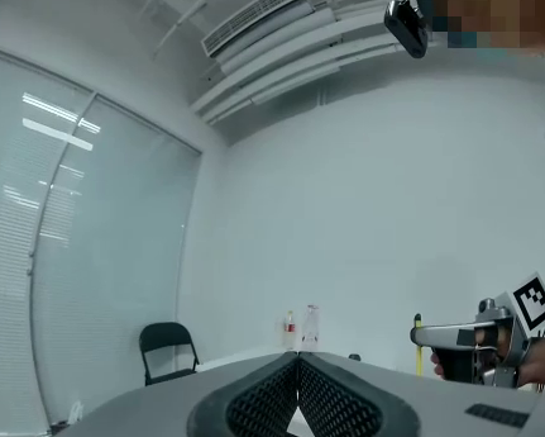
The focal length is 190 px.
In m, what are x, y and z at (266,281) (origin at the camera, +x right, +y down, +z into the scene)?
(-0.051, 0.446, 1.301)

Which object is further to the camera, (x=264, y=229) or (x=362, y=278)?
(x=264, y=229)

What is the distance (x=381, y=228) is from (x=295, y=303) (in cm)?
69.8

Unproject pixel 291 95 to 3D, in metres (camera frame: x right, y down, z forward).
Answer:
(0.171, -1.312, 1.925)

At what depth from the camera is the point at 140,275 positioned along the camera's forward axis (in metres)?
1.30

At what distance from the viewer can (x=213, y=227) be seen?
6.193 ft

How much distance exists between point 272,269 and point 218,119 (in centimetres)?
167.0

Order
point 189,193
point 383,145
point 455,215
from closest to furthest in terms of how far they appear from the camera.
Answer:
point 455,215, point 383,145, point 189,193

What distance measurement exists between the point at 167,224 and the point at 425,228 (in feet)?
6.08

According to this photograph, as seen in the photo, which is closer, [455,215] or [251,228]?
[455,215]

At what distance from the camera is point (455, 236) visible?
2.375ft

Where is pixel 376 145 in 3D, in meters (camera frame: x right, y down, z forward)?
(0.678, -0.522, 1.174)

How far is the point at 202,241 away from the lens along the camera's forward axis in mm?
1793

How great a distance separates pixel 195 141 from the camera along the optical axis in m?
1.89

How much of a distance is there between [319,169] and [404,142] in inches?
23.73

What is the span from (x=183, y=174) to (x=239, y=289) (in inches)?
46.35

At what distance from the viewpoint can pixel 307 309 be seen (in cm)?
102.7

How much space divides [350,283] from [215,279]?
1179mm

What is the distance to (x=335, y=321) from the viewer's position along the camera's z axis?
93.3 cm

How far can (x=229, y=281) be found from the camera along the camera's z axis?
59.67 inches

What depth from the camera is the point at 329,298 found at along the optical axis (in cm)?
100.4

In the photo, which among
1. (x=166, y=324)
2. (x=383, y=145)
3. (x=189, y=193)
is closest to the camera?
(x=383, y=145)

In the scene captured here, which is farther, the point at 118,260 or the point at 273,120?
the point at 273,120
